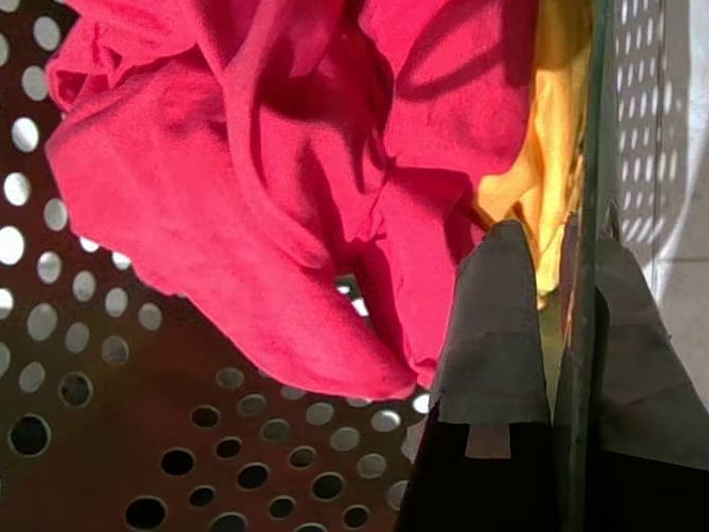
> What's the camera depth reading for pixel column 642, row 216?
[A] 22.6 centimeters
[B] 76.0 centimeters
[C] 41.4 centimeters
[D] 12.3 centimeters
C
> How far apart are pixel column 642, row 216 and pixel column 672, row 256 in real space, point to point?
[A] 5.6 centimeters
[B] 12.5 centimeters
[C] 3.7 centimeters
[D] 8.3 centimeters
C
> Tell me how far into the scene pixel column 687, row 202 sits, measured from the camera.
[A] 57.0 centimeters
[B] 28.9 centimeters
[C] 40.6 centimeters
[D] 20.6 centimeters
C
